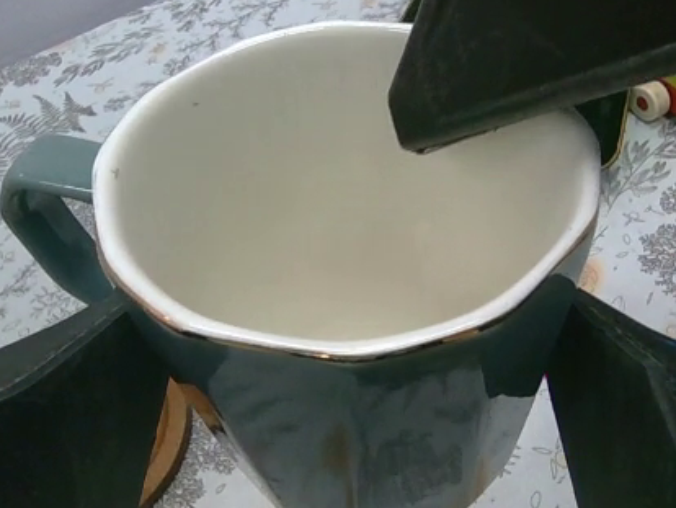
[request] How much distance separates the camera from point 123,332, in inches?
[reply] 4.6 in.
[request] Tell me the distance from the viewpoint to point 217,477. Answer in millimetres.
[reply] Its depth is about 340 mm.
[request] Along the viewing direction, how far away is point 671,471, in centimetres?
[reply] The depth is 8.5 cm.
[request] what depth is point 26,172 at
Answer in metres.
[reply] 0.129 m or so.
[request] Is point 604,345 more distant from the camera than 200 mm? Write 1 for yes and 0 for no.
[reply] 0
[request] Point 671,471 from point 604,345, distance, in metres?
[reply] Looks like 0.026 m.
